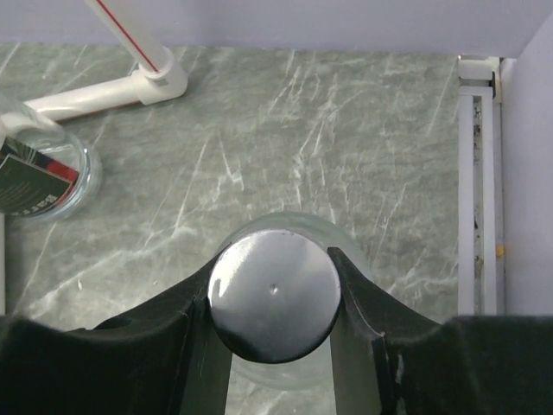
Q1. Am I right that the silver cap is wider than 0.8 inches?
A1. yes

